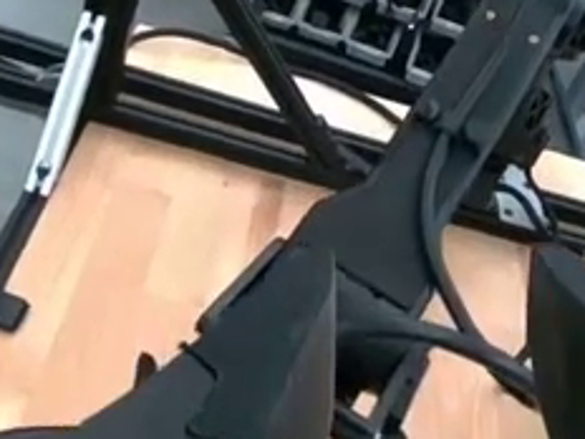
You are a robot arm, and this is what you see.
- dist the spot at pixel (445, 29) to the spot at pixel (578, 402) in centimetres? Digits only.
= 230.5
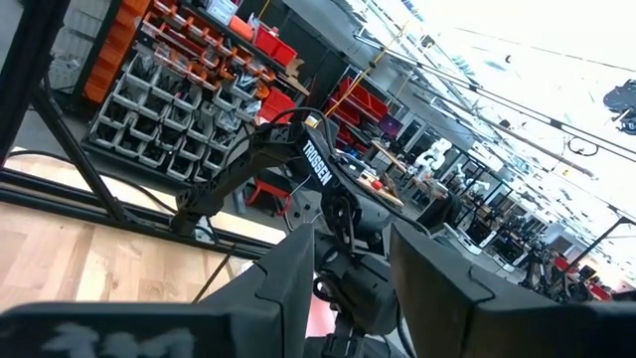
- dist the spot at pixel (596, 136) to the spot at pixel (93, 98) in centimetres? Digits only.
= 491.4
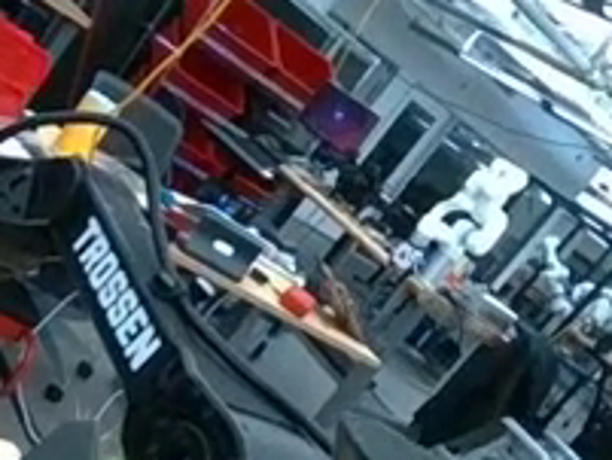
- dist the spot at pixel (452, 418) to the spot at pixel (513, 354) in centimetres? Digits only.
= 36.3
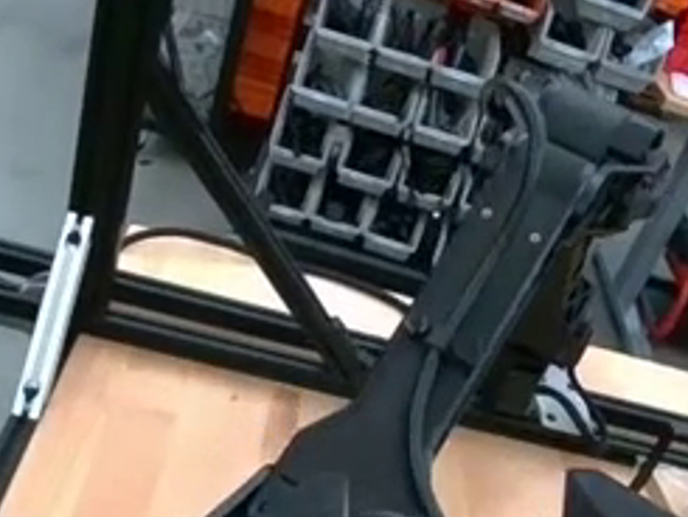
- dist the spot at pixel (579, 99) to the spot at pixel (256, 57) in centimetres? Digits only.
= 227.8
